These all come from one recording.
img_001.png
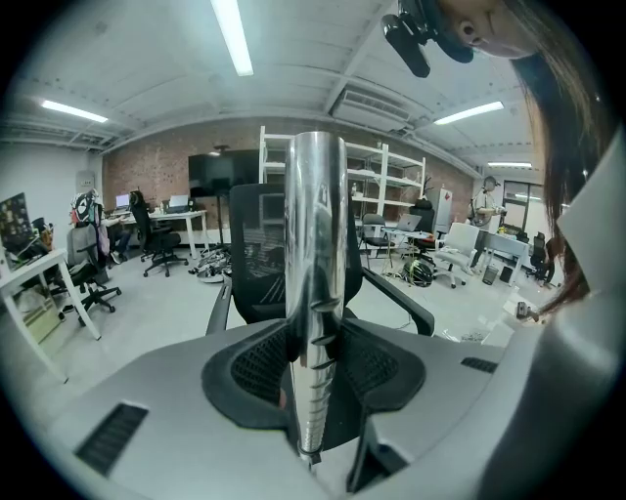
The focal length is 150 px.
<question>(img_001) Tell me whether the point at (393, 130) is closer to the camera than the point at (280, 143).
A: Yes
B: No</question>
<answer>B</answer>
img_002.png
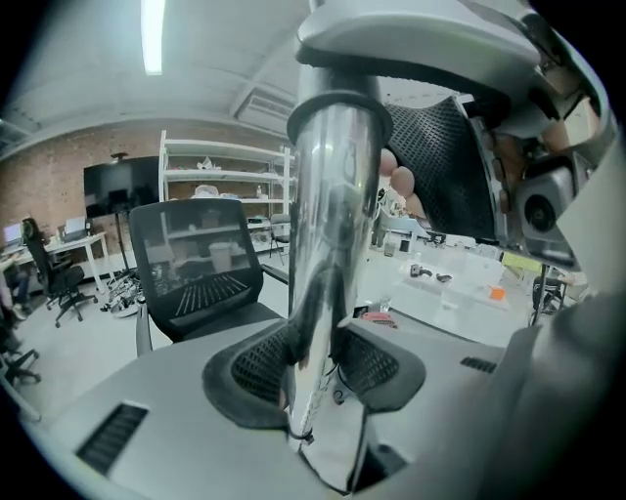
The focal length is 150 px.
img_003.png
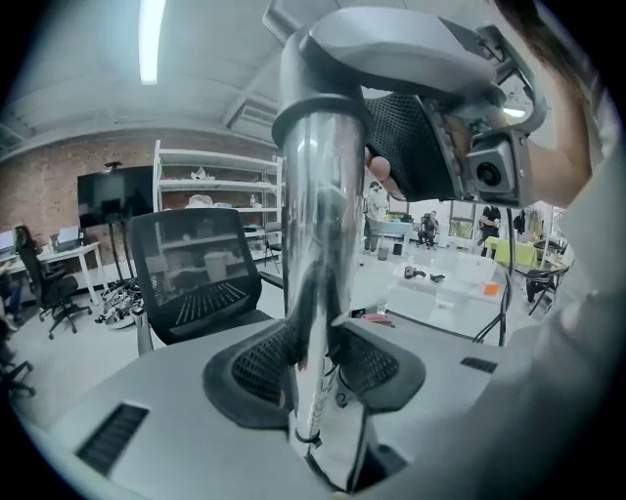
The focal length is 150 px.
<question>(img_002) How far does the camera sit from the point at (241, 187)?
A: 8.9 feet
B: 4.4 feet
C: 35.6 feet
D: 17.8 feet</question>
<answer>A</answer>
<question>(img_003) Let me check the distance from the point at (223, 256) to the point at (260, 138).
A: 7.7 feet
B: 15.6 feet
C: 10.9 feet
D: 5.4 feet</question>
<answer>C</answer>
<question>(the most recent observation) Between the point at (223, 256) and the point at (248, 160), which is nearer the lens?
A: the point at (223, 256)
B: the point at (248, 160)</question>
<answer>A</answer>
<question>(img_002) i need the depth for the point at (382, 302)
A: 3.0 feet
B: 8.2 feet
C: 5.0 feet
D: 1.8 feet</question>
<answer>C</answer>
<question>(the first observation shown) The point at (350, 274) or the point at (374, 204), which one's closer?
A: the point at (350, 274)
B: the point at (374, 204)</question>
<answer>A</answer>
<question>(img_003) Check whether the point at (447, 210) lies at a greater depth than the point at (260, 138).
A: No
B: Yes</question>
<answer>B</answer>
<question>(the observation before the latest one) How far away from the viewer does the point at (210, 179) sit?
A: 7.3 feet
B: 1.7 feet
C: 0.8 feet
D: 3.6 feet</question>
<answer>A</answer>
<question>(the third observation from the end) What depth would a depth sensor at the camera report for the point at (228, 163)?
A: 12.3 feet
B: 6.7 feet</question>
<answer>B</answer>
